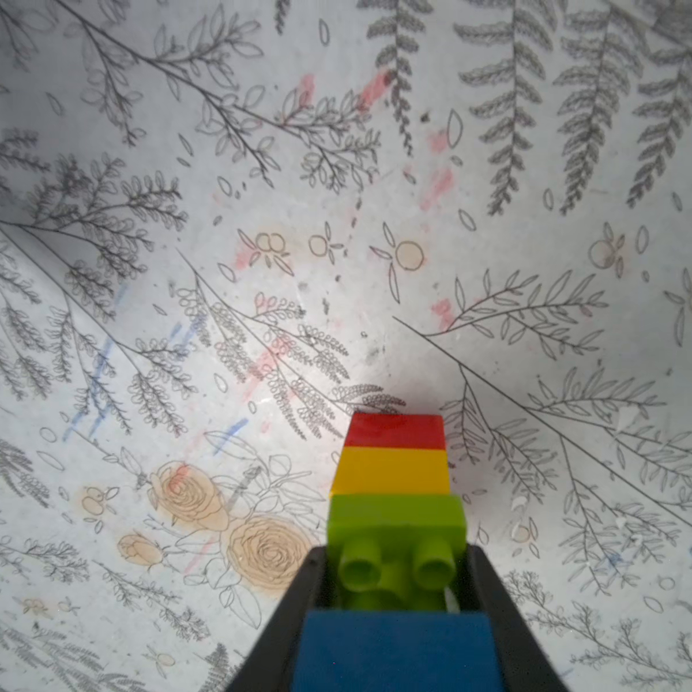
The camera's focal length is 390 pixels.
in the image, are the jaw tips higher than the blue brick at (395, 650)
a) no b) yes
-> b
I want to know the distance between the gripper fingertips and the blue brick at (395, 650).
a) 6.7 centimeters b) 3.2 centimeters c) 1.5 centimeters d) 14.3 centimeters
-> b
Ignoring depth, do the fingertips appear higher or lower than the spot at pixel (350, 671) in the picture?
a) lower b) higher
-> b
